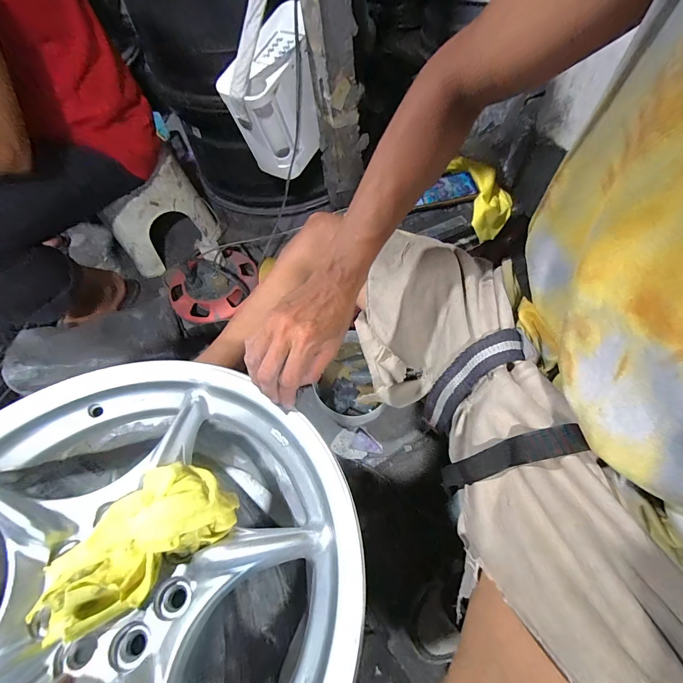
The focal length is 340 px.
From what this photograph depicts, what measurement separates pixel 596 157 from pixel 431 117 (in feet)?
0.512

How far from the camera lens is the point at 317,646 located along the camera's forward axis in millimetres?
281

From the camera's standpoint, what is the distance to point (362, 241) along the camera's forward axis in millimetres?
359

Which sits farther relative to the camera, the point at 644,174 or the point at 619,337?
the point at 619,337

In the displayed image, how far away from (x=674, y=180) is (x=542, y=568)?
27.9 cm

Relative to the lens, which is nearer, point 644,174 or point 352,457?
point 644,174

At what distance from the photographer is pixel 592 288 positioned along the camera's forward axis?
0.825 ft

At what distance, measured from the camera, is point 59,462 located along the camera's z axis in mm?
390

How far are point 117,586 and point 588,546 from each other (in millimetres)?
375

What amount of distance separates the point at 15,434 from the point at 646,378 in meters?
0.543

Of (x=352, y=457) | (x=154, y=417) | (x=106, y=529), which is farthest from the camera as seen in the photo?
(x=352, y=457)

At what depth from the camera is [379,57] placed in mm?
1098

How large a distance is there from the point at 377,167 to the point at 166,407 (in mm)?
362

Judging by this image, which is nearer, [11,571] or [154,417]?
[11,571]

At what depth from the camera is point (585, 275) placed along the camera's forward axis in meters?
0.254

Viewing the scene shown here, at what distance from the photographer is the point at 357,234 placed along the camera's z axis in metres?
0.359

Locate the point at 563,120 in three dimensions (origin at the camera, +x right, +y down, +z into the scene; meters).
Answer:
(0.358, -0.357, 0.553)

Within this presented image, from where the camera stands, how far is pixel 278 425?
1.261 ft

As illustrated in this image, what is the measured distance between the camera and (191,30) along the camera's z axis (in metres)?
0.654

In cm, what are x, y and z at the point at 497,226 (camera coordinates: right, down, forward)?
(30.4, -22.4, 66.5)

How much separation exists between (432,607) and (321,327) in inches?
18.20

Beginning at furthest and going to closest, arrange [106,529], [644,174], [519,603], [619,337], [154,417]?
[154,417] > [106,529] > [519,603] > [619,337] > [644,174]

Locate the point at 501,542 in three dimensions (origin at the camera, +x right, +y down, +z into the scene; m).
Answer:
(0.142, 0.178, 0.303)
